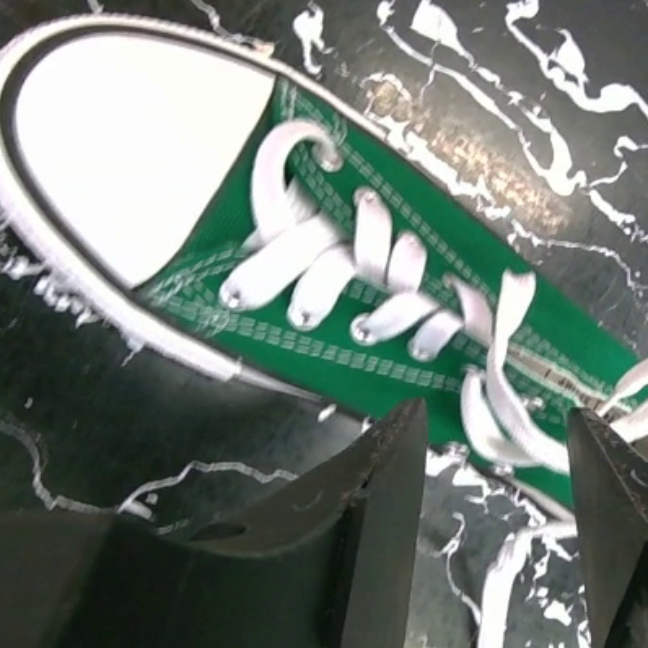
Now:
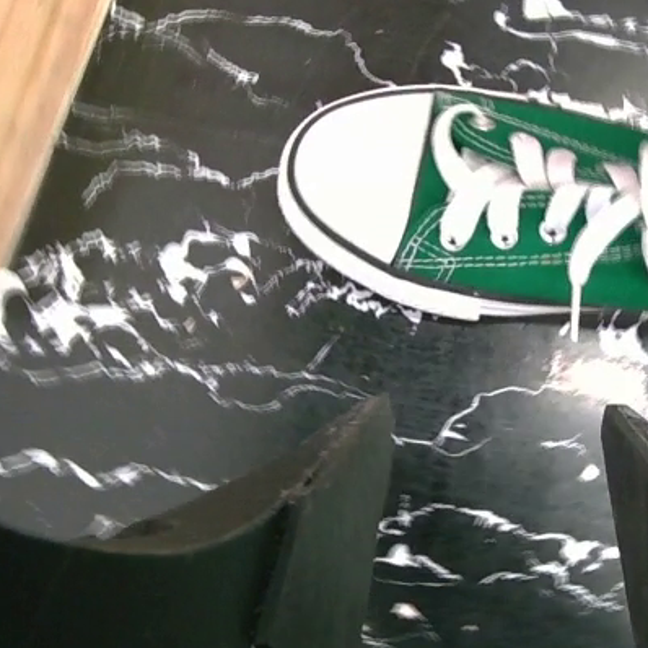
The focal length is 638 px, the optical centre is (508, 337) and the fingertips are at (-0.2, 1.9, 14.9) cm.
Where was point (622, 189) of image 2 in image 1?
[470, 327]
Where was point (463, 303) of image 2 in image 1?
[216, 361]
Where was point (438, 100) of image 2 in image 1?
[280, 94]
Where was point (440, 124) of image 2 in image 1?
[275, 138]
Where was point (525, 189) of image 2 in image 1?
[355, 273]
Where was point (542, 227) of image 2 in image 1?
[357, 321]
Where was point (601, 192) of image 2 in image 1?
[446, 321]
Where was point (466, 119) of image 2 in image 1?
[311, 147]
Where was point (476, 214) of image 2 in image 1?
[283, 280]
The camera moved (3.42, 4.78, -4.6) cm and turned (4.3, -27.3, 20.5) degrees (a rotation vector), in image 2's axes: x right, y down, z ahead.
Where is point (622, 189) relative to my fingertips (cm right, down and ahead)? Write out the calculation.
Same point in image 1: (470, 327)
Lens distortion: small
Corrected for the turn = (470, 327) rotated by (-4.3, 27.3, -20.5) degrees = (792, 333)
Disparity in x = 792 - 622 = 170 px
Pixels from centre = 792 - 508 = 284 px
Depth = (focal length * move right - pixels from centre * move ahead) / disparity = (638 * 3.42 - 284 * (-4.6)) / 170 = (2181.96 - (-1306.4)) / 170 = 3488.36 / 170 = 20.5 cm
Right of the camera = (x - centre x) * depth / focal length = (622 - 508) * 20.5 / 638 = 3.7 cm
Down from the camera = (y - centre y) * depth / focal length = (189 - 337) * 20.5 / 638 = -4.8 cm
From the fingertips = (right, down, depth) - fingertips = (3.7, -4.8, 20.5) - (-0.2, 1.9, 14.9) = (3.9, -6.7, 5.6) cm
Is that point where the fingertips would close? no
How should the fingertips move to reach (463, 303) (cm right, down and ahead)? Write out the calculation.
Same point in image 1: (216, 361)
Lens distortion: small
Corrected for the turn = (216, 361) rotated by (-4.3, 27.3, -20.5) degrees = (564, 446)
Disparity in y = 446 - 303 = 143 px
Pixels from centre = 446 - 337 = 109 px
Depth = (focal length * move down - pixels from centre * move ahead) / disparity = (638 * 4.78 - 109 * (-4.6)) / 143 = (3049.64 - (-501.4)) / 143 = 3551.04 / 143 = 24.8 cm
Right of the camera = (x - centre x) * depth / focal length = (463 - 508) * 24.8 / 638 = -1.7 cm
Down from the camera = (y - centre y) * depth / focal length = (303 - 337) * 24.8 / 638 = -1.3 cm
From the fingertips = (right, down, depth) - fingertips = (-1.7, -1.3, 24.8) - (-0.2, 1.9, 14.9) = (-1.5, -3.2, 9.9) cm
Is that point where the fingertips would close? no
